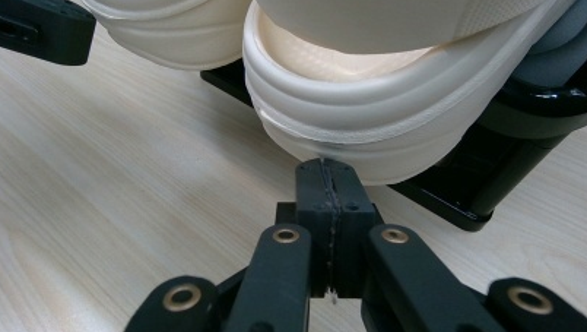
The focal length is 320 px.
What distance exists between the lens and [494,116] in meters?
0.145

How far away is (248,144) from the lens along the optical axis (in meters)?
0.253

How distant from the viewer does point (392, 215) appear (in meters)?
0.217

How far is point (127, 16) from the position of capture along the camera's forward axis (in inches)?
5.28

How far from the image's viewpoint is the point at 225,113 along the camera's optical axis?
27.6 centimetres

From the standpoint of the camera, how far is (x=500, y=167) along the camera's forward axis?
18.1 cm

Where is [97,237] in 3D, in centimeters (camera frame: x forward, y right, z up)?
(19.4, -12.1, -4.4)

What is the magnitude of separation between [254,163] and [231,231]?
6.0 cm

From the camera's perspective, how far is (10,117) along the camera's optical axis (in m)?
0.254

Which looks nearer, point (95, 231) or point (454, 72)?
point (454, 72)

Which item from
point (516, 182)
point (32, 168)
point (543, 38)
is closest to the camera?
point (543, 38)

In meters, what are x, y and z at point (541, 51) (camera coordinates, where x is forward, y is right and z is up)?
(0.157, 0.124, 0.057)

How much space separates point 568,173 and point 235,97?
0.287 meters

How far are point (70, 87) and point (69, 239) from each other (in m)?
0.161

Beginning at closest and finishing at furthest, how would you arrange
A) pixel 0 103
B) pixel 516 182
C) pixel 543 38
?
pixel 543 38 < pixel 516 182 < pixel 0 103

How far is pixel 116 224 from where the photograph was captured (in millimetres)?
200

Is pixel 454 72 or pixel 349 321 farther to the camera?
pixel 349 321

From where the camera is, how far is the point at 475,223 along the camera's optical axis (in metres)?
0.205

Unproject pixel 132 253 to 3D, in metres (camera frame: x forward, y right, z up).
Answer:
(0.189, -0.097, -0.053)

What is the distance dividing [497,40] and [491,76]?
1.5 centimetres

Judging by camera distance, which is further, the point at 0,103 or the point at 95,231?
the point at 0,103

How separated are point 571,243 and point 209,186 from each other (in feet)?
0.825

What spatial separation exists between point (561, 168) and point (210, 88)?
309 mm
